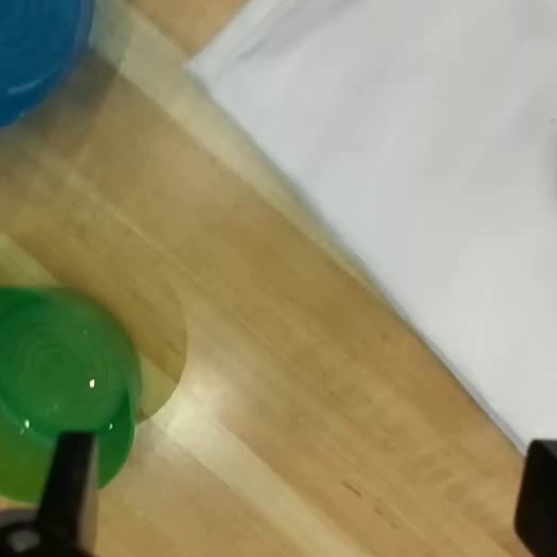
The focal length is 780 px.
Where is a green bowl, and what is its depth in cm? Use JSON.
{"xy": [31, 374], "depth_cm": 44.0}
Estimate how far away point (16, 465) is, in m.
0.436
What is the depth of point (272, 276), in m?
0.382
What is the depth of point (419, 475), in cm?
39.7
